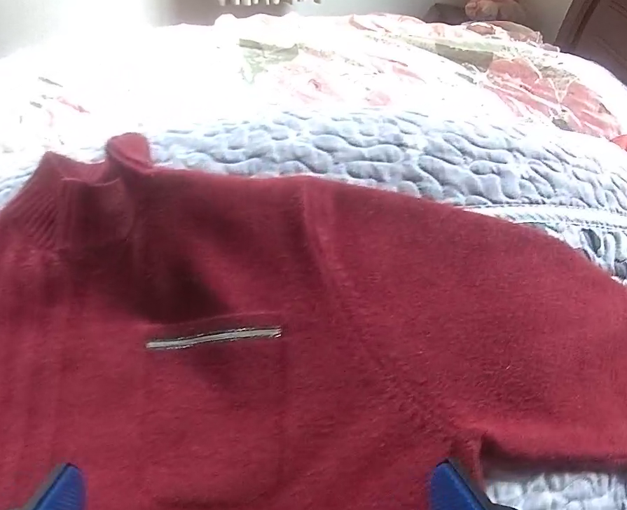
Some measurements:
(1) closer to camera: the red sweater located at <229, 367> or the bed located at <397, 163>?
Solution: The red sweater
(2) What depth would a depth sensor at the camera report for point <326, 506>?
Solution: 18 cm
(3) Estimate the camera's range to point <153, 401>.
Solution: 21 cm
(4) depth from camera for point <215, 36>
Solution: 93 cm
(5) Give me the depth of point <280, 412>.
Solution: 20 cm
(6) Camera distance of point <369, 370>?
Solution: 21 cm
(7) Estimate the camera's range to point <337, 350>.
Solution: 21 cm
